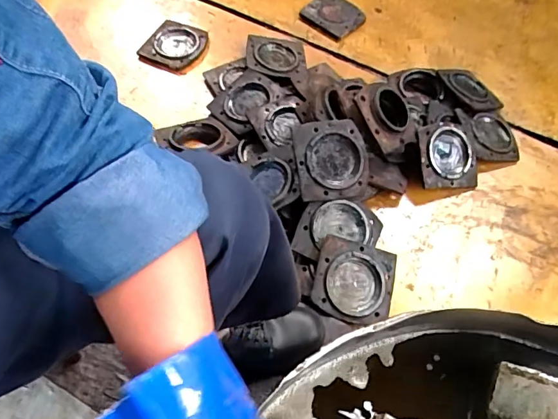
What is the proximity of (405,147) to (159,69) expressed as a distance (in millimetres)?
918

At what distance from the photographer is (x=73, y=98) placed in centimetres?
26.4

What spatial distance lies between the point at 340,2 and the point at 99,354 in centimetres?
233.6

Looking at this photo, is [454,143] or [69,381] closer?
[69,381]

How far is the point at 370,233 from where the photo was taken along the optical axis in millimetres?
945

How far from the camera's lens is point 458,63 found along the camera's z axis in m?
1.589

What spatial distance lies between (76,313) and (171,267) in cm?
14.7

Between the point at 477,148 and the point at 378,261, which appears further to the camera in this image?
the point at 477,148

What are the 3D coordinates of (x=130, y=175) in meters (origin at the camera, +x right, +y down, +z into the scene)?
(-0.095, -0.022, 0.295)

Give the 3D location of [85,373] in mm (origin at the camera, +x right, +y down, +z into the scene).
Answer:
(-337, 287, 804)

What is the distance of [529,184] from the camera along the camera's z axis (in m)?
1.118

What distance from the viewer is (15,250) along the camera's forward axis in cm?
37.1

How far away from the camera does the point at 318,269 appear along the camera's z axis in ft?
2.905

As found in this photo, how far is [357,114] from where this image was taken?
42.86 inches

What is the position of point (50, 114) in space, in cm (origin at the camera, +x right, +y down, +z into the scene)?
(-12.7, -5.3, 25.7)

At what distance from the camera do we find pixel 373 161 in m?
1.109

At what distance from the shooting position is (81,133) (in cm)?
27.3

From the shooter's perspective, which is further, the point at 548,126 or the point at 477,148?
the point at 548,126

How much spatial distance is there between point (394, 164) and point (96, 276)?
3.117 feet

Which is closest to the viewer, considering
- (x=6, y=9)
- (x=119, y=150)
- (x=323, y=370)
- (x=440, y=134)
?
(x=6, y=9)

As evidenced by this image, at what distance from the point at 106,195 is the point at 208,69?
4.435ft

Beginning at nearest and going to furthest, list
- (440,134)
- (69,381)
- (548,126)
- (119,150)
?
(119,150) → (69,381) → (440,134) → (548,126)

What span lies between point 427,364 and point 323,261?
16.57 inches
